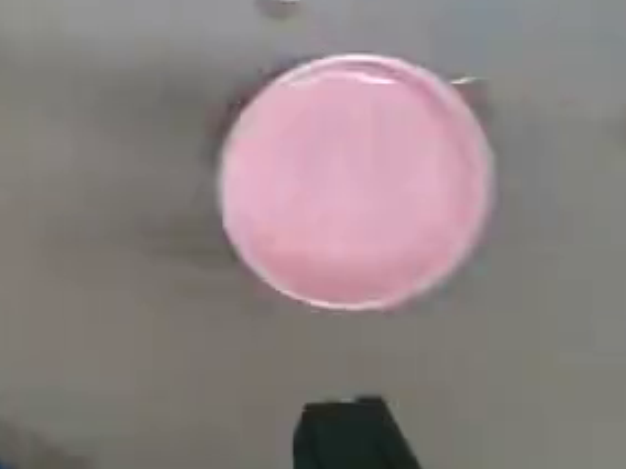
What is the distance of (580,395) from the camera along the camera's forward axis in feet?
1.803

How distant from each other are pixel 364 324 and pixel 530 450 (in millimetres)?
130

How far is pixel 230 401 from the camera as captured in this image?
534 mm

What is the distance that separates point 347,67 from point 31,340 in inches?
9.95

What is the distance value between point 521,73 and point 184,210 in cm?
20.3

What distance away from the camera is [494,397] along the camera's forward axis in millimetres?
545

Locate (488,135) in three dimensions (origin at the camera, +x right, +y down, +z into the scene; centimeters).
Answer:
(9.6, -5.7, 49.5)

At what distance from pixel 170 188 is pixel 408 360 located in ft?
0.578

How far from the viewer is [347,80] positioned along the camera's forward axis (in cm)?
45.1

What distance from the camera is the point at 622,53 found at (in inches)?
19.17

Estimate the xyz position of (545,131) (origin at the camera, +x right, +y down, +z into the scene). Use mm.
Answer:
(127, -59, 497)

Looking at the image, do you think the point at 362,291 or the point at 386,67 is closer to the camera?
the point at 386,67

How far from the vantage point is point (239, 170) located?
1.445ft

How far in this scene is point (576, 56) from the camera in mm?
485

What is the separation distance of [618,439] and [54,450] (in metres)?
0.345

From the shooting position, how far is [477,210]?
45.8cm

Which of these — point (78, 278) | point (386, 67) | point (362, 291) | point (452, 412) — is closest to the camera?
point (386, 67)

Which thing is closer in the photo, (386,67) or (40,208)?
(386,67)

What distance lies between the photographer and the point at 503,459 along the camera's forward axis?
0.559 meters

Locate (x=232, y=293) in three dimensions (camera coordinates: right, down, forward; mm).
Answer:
(-49, 35, 512)

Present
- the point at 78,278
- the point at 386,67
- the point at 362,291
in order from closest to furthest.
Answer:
the point at 386,67, the point at 362,291, the point at 78,278

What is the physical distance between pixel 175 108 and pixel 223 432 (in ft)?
0.674

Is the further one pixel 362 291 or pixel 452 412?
pixel 452 412
